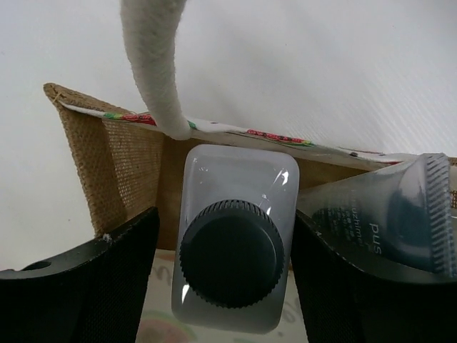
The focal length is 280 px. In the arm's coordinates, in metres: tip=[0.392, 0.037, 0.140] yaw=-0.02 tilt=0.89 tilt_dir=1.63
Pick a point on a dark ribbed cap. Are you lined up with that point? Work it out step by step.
Dark ribbed cap: pixel (233, 255)
Spot straight below the gripper: (221, 211)
Error right in the picture ~ 0.010 m
Error up in the picture ~ -0.007 m
Picture right, in the arm's axes = (cos(yaw), sin(yaw)) = (cos(-0.02), sin(-0.02)) = (1.000, -0.020)
Picture up, in the arm's axes = (-sin(yaw), cos(yaw)) = (0.020, 1.000)
Move = error right * picture right + error up * picture up = 0.010 * (1.000, -0.020) + (-0.007) * (0.020, 1.000) = (0.010, -0.007) m
Goal = tip + move = (0.392, 0.037) + (0.010, -0.007) = (0.402, 0.030) m
Distance to move = sqrt(0.010**2 + (-0.007)**2) = 0.012 m
Lined up (within 0.02 m)? 0.012 < 0.02, so yes
